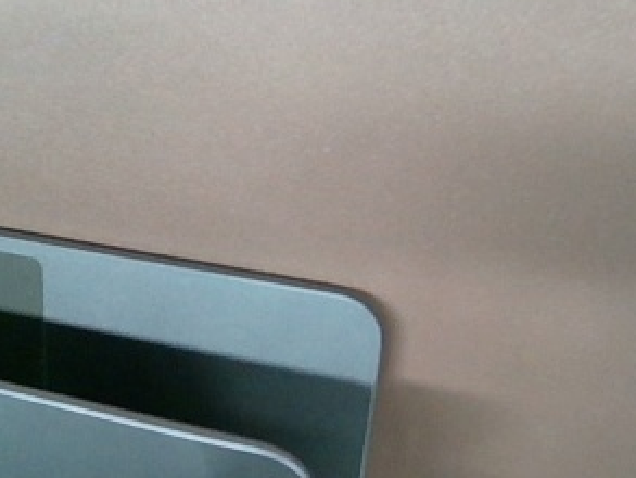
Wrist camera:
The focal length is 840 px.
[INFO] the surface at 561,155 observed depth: 6.9 inches
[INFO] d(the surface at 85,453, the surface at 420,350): 3.1 inches
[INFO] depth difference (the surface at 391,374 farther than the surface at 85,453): 1.4 inches
